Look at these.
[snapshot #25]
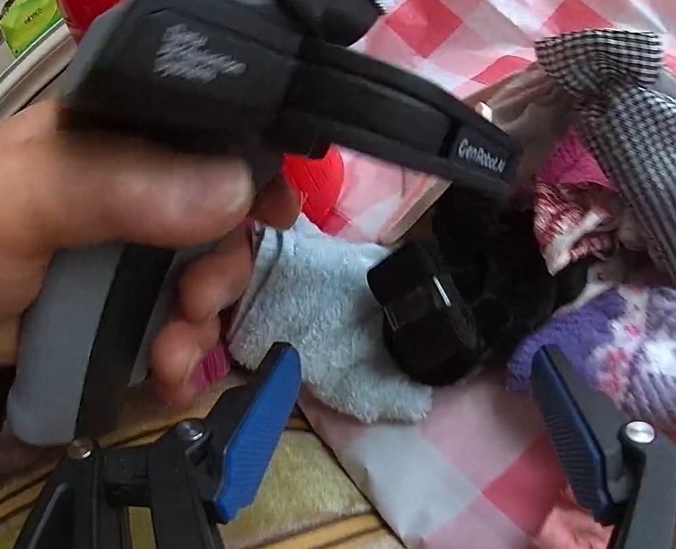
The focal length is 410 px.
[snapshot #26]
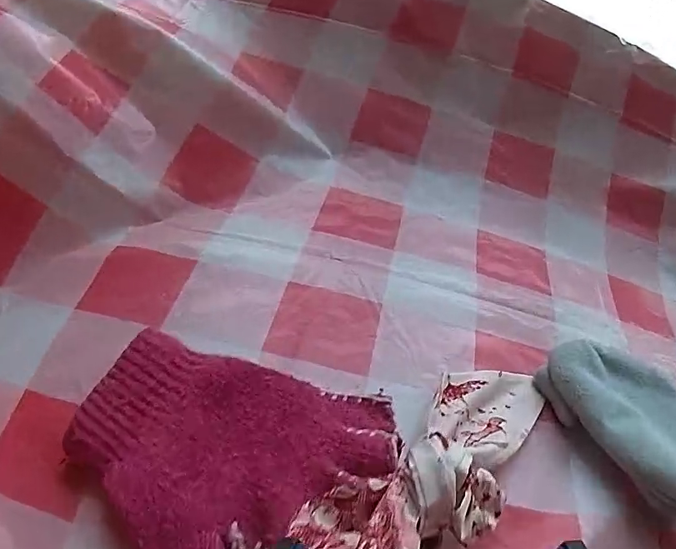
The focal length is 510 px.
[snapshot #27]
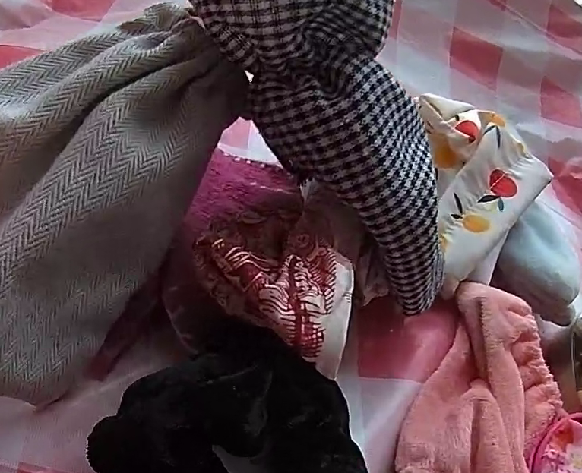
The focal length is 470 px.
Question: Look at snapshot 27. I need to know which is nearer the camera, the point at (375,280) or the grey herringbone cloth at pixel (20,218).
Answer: The grey herringbone cloth at pixel (20,218).

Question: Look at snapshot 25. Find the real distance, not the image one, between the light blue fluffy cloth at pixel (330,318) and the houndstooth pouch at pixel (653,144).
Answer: 15.7 centimetres.

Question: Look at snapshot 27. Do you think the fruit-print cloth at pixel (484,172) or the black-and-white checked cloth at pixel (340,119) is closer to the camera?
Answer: The black-and-white checked cloth.

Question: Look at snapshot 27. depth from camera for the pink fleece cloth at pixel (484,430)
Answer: 15.0 centimetres.

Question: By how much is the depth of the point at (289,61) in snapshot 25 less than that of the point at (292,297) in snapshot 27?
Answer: 5.4 centimetres.

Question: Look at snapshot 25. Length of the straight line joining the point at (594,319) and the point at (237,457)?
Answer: 14.8 centimetres.

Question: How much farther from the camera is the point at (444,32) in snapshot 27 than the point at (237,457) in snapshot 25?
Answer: 34.1 centimetres.

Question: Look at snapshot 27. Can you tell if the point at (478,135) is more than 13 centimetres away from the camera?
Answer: Yes.

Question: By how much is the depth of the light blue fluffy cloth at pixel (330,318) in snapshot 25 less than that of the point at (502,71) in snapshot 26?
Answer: 25.0 centimetres.

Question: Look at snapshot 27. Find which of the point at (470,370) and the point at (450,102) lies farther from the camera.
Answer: The point at (450,102).

